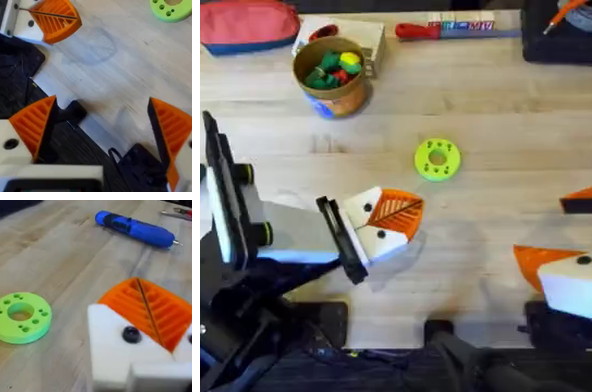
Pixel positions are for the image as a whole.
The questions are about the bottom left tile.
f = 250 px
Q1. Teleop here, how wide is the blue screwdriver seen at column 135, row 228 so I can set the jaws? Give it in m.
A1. Roughly 0.045m.

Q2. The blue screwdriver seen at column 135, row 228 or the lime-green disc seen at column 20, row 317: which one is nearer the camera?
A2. It looks like the lime-green disc is nearer.

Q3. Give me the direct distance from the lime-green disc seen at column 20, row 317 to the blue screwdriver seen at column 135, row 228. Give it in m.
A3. About 0.370m, straight-line.

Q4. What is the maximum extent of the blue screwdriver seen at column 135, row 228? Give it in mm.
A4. It comes to about 207mm.

